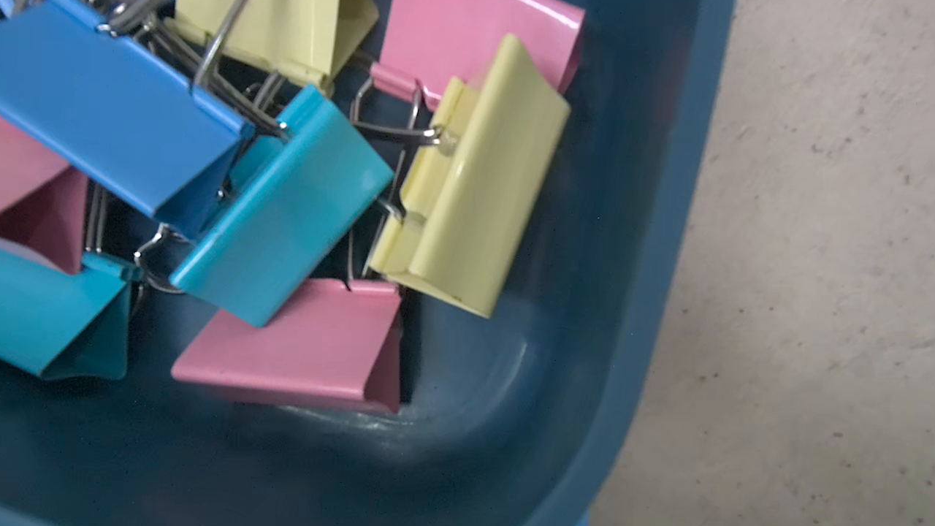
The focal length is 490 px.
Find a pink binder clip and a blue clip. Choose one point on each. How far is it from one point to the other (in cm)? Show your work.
Pink binder clip: at (453, 12), depth ≈ 12.4 cm
Blue clip: at (307, 183), depth ≈ 11.7 cm
Difference across the image ≈ 5.4 cm
Depth difference = 12.4 − 11.7 = 0.7 cm
Straight-line distance = √(difference across the image² + depth difference²) = √(5.4² + 0.7²) = 5.4 cm
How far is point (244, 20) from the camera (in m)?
0.126
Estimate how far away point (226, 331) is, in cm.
12.6
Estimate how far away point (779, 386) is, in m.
0.134
